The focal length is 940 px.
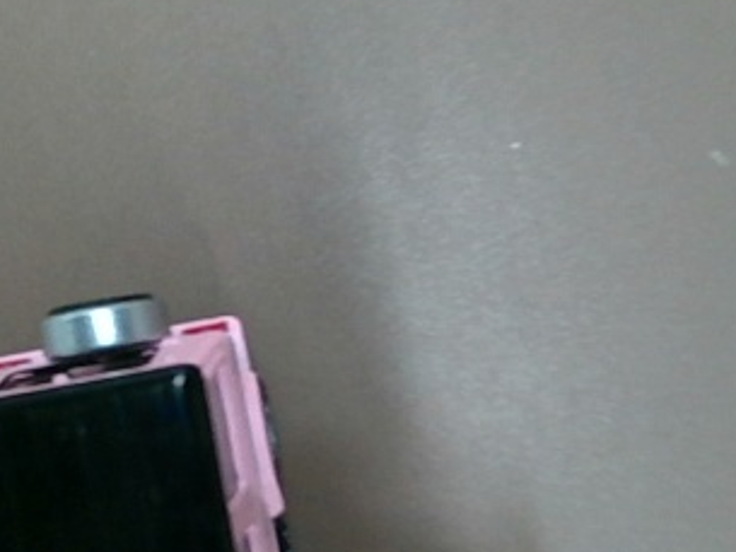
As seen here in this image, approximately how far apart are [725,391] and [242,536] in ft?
0.358

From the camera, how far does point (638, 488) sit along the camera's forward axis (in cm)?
19.1

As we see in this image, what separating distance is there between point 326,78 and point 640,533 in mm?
113

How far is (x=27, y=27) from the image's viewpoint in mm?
186

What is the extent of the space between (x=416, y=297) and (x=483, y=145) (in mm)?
34

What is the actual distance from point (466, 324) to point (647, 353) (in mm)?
38

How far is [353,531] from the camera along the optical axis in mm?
187

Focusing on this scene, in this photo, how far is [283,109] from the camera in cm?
18.9

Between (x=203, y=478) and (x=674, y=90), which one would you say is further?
(x=674, y=90)

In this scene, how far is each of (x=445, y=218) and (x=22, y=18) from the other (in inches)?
3.68

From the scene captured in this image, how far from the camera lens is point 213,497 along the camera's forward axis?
0.428 feet

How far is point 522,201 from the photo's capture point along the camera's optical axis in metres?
0.192

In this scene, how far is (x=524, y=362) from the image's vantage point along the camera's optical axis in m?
0.190

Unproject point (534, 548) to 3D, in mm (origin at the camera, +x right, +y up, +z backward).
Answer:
(34, -56, -189)

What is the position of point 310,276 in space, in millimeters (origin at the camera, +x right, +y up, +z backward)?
(-12, 0, -188)

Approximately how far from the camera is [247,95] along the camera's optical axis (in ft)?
0.618

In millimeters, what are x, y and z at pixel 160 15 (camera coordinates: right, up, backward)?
(-42, 52, -188)

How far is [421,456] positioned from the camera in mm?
188

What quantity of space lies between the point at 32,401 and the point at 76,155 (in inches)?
2.78

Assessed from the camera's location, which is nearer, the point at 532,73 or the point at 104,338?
the point at 104,338
